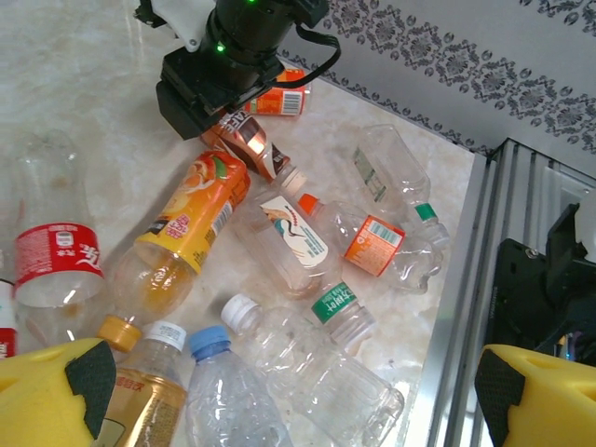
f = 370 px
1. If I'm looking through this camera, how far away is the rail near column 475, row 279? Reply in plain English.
16.7 inches.
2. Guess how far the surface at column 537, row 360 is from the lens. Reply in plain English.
Its depth is about 3.2 inches.
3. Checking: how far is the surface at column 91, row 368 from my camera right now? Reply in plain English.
Somewhere near 3.3 inches.
